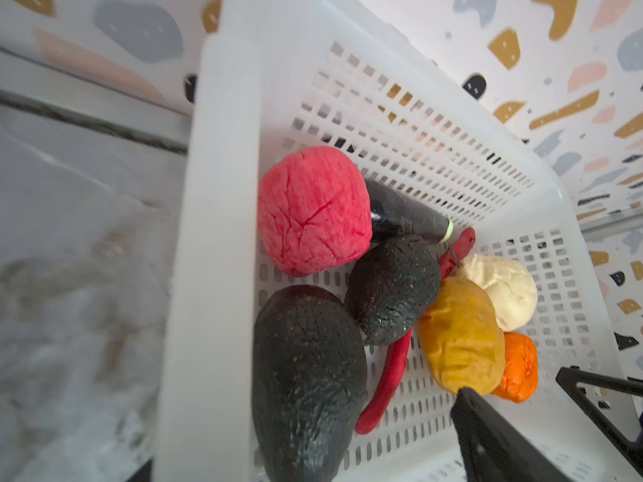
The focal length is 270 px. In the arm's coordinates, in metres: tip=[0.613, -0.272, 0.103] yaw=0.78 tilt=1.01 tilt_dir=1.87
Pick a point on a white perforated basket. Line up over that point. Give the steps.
White perforated basket: at (312, 76)
Where the gripper would land: (324, 408)
Gap right in the image ~ -0.021 m
Gap up in the image ~ 0.134 m
Image right, in the arm's axes = (cos(yaw), sin(yaw)) = (cos(0.78), sin(0.78)) = (0.711, 0.703)
Image up, in the arm's axes = (-sin(yaw), cos(yaw)) = (-0.703, 0.711)
Move = gap right * image right + gap up * image up = -0.021 * (0.711, 0.703) + 0.134 * (-0.703, 0.711) = (-0.109, 0.081) m
New position = tip + move = (0.613, -0.272) + (-0.109, 0.081) = (0.504, -0.191) m
Distance to move = sqrt((-0.109)**2 + 0.081**2) = 0.136 m
Lined up before moving (within 0.02 m)? 0.136 >= 0.02, so no
